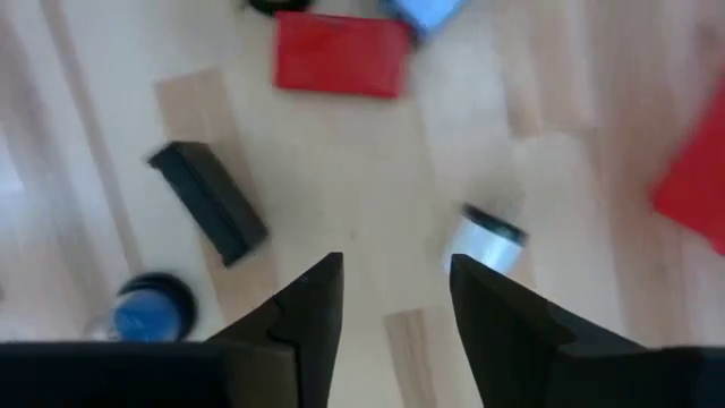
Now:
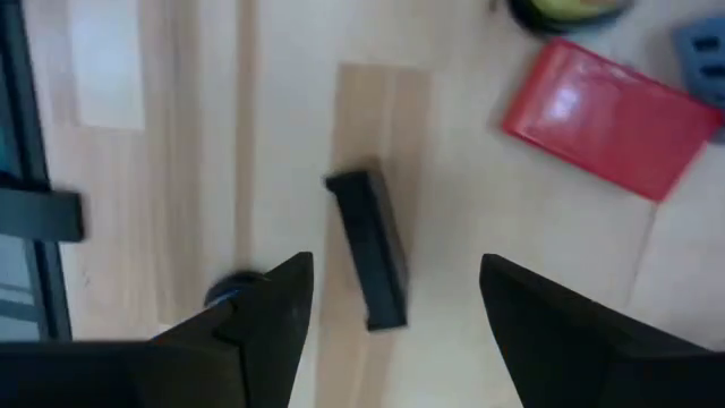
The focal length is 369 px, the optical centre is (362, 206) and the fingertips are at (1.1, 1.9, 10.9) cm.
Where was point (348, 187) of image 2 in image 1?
[166, 160]
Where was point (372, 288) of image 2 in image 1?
[212, 231]
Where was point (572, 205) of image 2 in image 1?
[358, 127]
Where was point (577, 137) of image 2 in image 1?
[319, 73]
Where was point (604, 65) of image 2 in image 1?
[313, 18]
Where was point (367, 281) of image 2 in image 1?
[207, 227]
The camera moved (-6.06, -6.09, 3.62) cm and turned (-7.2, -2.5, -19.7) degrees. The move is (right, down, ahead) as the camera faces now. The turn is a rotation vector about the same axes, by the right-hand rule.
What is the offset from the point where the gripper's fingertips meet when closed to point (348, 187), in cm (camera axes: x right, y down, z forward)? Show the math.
Same point in image 1: (166, 160)
Lens distortion: small
Without the rotation = (166, 160) rotated by (7.2, 2.5, 19.7) degrees = (215, 52)
Shift in y = 52 - 187 = -135 px
Pixels from centre = 52 - 206 = -154 px
Depth = (focal length * move down - pixels from centre * move ahead) / shift = (369 * (-6.09) - (-154) * 3.62) / (-135) = (-2247.21 - (-557.48)) / (-135) = -1689.73 / (-135) = 12.5 cm
Right of the camera = (x - centre x) * depth / focal length = (348 - 362) * 12.5 / 369 = -0.5 cm
Down from the camera = (y - centre y) * depth / focal length = (187 - 206) * 12.5 / 369 = -0.6 cm
From the fingertips = (right, down, depth) - fingertips = (-0.5, -0.6, 12.5) - (1.1, 1.9, 10.9) = (-1.6, -2.5, 1.6) cm
Is that point where the fingertips would close? no
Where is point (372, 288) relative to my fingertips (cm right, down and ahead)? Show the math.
Same point in image 1: (212, 231)
Lens distortion: small
Without the rotation = (212, 231) rotated by (7.2, 2.5, 19.7) degrees = (237, 137)
Shift in y = 137 - 288 = -151 px
Pixels from centre = 137 - 206 = -69 px
Depth = (focal length * move down - pixels from centre * move ahead) / shift = (369 * (-6.09) - (-69) * 3.62) / (-151) = (-2247.21 - (-249.78)) / (-151) = -1997.43 / (-151) = 13.2 cm
Right of the camera = (x - centre x) * depth / focal length = (372 - 362) * 13.2 / 369 = 0.4 cm
Down from the camera = (y - centre y) * depth / focal length = (288 - 206) * 13.2 / 369 = 2.9 cm
From the fingertips = (right, down, depth) - fingertips = (0.4, 2.9, 13.2) - (1.1, 1.9, 10.9) = (-0.7, 1.0, 2.3) cm
Is that point where the fingertips would close? no
